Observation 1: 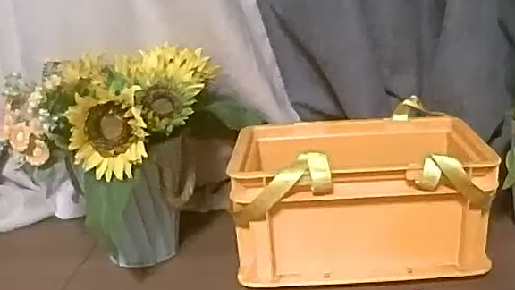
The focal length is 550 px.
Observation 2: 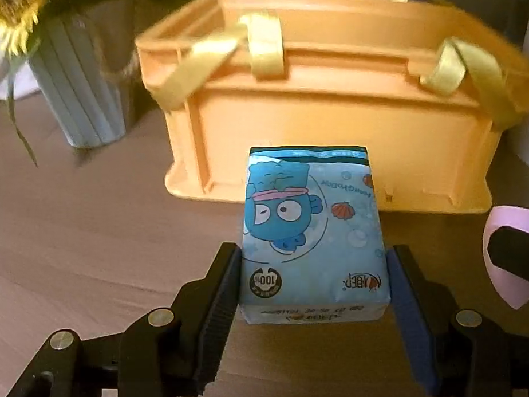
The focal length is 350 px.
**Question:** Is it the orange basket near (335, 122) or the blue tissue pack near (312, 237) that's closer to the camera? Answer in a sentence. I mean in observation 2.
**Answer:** The blue tissue pack is closest.

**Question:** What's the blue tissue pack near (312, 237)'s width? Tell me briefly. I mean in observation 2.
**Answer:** Somewhere near 4.8 cm.

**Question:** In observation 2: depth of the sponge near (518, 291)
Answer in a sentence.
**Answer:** It's about 13.6 cm away.

